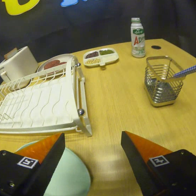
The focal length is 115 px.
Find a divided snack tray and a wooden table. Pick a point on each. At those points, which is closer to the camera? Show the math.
Divided snack tray: pixel (101, 57), depth ≈ 48.2 cm
Wooden table: pixel (119, 106), depth ≈ 27.3 cm
Comparison: 27.3 < 48.2
Closer to the camera: wooden table
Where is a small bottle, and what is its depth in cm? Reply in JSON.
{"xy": [138, 38], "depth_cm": 37.3}
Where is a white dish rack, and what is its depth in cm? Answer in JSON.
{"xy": [34, 106], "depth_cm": 33.3}
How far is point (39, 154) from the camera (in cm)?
8.0
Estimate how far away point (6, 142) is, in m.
0.24
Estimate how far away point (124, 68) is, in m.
0.40
